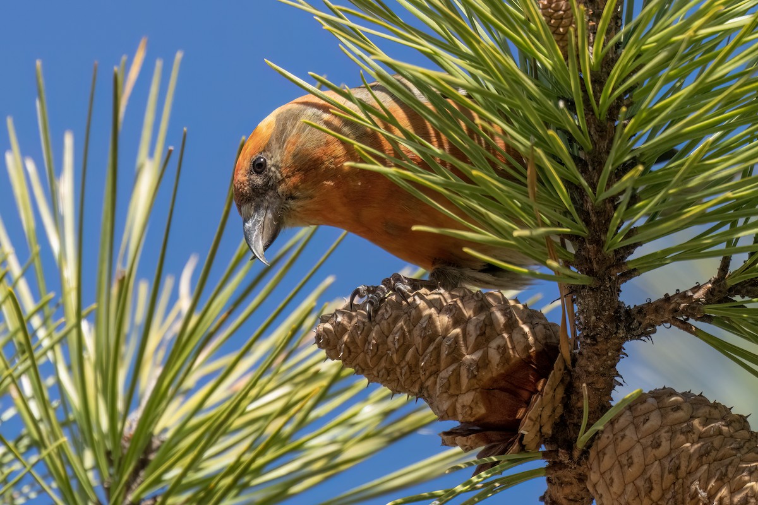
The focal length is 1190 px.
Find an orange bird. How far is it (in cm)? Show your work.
Position in the image: (359, 196)
Edge pixels: (245, 143), (531, 261)
Apparent size = √((531 - 245)² + (261 - 143)²) = 309 px
Physical size ≈ 10.3 cm
Depth = focal length · physical size / apparent size = 1190 · 10.3 / 309 = 39.7 cm
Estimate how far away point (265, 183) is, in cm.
41.8
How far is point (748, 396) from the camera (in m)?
0.360
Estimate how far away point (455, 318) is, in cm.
28.0
